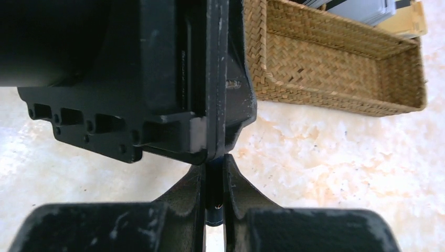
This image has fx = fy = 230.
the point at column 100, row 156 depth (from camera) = 232 millimeters
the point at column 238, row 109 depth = 117 millimeters
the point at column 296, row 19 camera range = 284 millimeters
